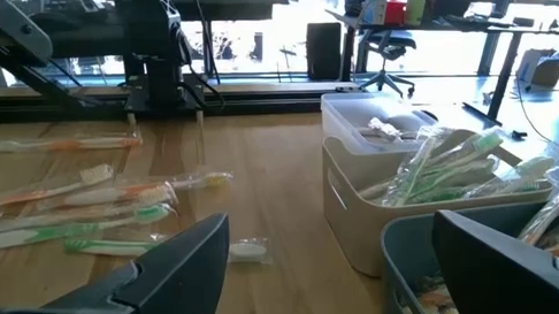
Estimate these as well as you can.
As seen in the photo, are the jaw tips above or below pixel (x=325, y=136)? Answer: The jaw tips appear below pixel (x=325, y=136) in the photo.
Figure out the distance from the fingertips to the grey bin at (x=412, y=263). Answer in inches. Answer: approx 8.1 in
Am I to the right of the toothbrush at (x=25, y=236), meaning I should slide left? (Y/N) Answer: Y.
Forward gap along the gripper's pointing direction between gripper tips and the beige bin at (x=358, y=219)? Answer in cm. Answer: Still 17.4 cm.
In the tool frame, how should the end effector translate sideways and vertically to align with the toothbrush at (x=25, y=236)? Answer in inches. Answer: Go 10.5 in left and 5.1 in down.
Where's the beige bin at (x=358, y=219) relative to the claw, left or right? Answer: Right, judging by the image.
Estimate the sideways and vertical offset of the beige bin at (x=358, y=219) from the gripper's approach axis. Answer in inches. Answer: You'd move 1.3 in right and 3.8 in down.
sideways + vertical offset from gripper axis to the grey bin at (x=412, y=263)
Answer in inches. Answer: You'd move 2.9 in right and 4.8 in down.
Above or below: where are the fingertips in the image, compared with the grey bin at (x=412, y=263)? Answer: The fingertips appear above the grey bin at (x=412, y=263) in the image.
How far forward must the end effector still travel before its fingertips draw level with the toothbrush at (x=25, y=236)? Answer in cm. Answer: That'd be 19.8 cm.
